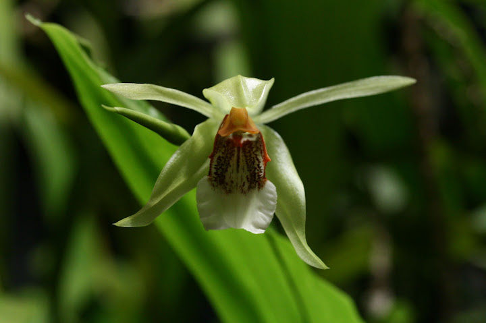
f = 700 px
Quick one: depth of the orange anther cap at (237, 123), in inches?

That's 6.1 inches.

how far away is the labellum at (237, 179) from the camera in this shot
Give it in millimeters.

It's roughly 160 millimeters from the lens.

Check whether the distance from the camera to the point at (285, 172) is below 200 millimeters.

Yes

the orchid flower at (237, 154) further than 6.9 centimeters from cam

Yes

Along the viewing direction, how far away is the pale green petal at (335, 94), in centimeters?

Estimated at 15.2 centimeters.

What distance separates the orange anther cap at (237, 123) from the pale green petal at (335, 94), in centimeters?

roughly 2.2 centimeters

